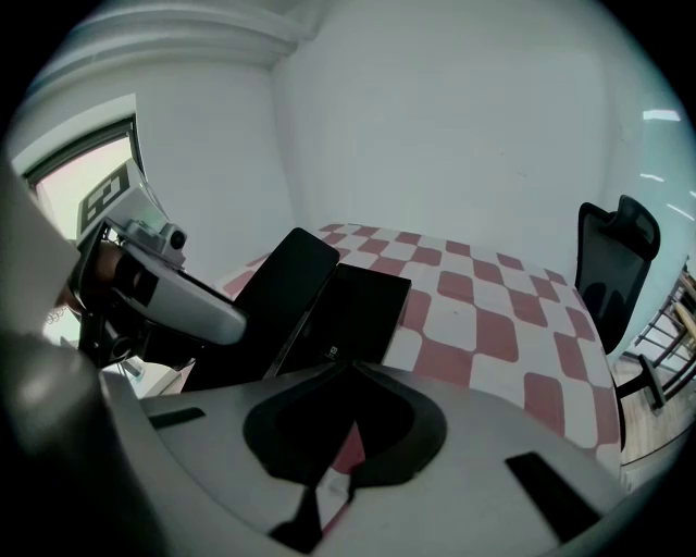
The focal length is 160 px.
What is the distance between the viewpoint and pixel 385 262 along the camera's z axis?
1.147 feet

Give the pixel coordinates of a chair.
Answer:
(611, 261)

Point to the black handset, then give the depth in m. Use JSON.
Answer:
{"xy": [286, 286], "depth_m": 0.114}

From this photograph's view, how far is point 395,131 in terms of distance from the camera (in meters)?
0.712

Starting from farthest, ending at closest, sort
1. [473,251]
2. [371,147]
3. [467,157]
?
[371,147] → [467,157] → [473,251]

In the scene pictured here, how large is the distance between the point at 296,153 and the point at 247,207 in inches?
22.69

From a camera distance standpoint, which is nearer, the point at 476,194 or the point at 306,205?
the point at 476,194

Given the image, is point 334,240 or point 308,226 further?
point 308,226

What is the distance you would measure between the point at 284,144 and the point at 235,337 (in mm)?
1605

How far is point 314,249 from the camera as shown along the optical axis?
12.8 centimetres

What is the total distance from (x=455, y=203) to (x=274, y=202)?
1.353 metres

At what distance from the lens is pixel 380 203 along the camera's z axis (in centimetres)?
101.3

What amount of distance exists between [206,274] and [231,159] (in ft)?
2.739

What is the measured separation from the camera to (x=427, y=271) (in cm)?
31.2

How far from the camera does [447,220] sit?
2.766ft

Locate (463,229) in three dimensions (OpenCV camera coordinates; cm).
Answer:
(66.3, -28.4, 81.5)

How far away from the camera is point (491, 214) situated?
69.0 cm

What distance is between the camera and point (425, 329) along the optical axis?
8.12 inches

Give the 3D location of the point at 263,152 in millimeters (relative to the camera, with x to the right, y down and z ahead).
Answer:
(-679, -1002, 1038)

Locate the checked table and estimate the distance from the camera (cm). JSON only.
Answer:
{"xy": [491, 317], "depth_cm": 20.3}
